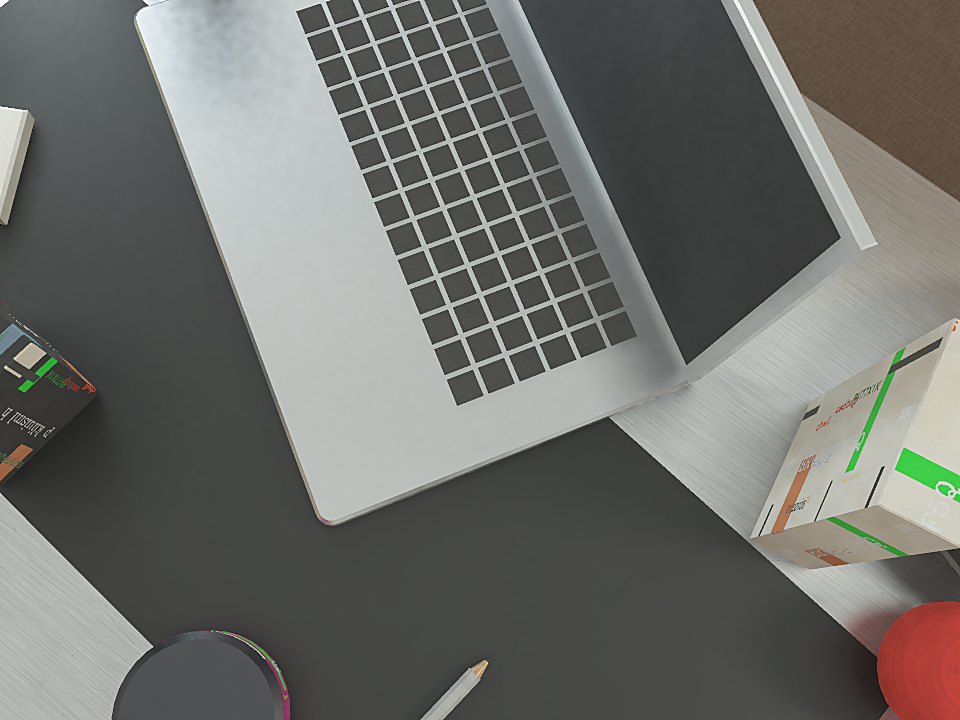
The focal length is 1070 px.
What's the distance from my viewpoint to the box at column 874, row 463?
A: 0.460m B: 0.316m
A
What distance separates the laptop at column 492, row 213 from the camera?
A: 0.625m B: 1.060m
A
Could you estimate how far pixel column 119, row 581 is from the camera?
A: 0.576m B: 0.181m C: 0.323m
A
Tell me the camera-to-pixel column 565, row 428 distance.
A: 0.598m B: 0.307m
A
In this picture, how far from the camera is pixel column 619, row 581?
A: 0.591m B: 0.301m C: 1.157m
A
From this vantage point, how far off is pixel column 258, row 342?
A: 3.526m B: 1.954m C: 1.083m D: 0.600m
D
